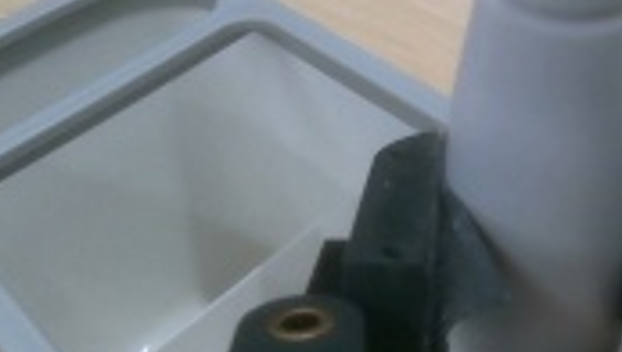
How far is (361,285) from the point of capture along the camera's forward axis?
0.242 ft

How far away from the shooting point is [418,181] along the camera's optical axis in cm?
8.8

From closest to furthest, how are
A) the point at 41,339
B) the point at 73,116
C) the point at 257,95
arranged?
the point at 41,339
the point at 73,116
the point at 257,95

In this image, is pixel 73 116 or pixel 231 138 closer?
pixel 73 116

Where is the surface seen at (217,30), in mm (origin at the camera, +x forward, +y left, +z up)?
(169, 19, 30)

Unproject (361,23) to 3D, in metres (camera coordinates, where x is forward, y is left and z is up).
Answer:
(0.344, -0.023, 0.067)

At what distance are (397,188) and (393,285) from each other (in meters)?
0.017

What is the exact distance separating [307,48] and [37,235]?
6.3cm

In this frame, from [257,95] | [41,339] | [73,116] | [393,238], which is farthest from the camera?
[257,95]

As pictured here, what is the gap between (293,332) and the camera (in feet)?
0.236

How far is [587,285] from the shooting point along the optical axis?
0.084 meters

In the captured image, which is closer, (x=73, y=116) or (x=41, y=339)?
(x=41, y=339)

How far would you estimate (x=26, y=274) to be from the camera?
0.162 m

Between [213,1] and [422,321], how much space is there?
0.397ft

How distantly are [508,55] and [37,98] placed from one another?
4.91 inches

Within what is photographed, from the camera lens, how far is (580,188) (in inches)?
3.13

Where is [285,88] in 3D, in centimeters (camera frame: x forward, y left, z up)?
(17.7, 0.5, 2.0)

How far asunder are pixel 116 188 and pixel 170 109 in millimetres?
21

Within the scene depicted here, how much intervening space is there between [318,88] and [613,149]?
0.095m

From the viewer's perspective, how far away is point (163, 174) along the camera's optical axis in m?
0.188

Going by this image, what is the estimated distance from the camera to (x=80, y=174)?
0.166 m

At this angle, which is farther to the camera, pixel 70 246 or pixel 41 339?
pixel 70 246

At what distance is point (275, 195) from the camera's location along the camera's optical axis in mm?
214
